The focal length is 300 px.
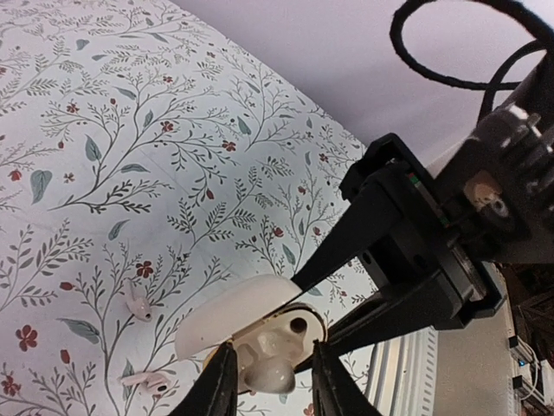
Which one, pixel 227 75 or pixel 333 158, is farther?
pixel 333 158

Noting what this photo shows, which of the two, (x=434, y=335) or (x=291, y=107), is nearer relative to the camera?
(x=434, y=335)

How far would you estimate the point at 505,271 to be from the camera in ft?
10.127

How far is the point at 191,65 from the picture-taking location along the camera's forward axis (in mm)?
389

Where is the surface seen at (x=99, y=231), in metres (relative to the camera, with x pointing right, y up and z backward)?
(-0.136, -0.022, -0.201)

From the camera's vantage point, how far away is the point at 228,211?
28.5cm

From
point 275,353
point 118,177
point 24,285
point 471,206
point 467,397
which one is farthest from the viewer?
point 467,397

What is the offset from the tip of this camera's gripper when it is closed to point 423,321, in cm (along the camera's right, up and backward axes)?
(6.0, 0.4, -0.9)

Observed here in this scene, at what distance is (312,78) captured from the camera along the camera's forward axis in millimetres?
557

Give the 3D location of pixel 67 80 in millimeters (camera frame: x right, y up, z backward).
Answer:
(-228, 136, -251)

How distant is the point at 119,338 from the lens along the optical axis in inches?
6.66

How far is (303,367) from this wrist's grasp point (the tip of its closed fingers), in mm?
24

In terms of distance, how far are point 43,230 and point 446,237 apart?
0.253 meters

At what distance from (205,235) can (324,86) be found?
435 millimetres

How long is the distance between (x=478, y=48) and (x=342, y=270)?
0.478 m

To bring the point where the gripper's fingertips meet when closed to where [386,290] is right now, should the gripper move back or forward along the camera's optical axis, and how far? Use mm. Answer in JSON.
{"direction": "forward", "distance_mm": 44}

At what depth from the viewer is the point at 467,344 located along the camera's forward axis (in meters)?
0.397

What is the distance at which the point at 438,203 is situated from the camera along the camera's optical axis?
0.381 feet

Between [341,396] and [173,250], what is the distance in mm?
196

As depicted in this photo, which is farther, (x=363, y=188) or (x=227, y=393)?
(x=363, y=188)

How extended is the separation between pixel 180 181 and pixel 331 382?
23.9 cm

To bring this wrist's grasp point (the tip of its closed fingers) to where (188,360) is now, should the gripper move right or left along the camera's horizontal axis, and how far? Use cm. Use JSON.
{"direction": "left", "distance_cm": 6.2}

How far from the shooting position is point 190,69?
1.242ft

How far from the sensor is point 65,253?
0.176 m

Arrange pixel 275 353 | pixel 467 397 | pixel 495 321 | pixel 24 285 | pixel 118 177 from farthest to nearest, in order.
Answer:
pixel 495 321, pixel 467 397, pixel 118 177, pixel 24 285, pixel 275 353

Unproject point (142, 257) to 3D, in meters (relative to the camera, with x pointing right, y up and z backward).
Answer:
(-0.102, -0.042, -0.211)

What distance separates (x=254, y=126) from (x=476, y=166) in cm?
34.9
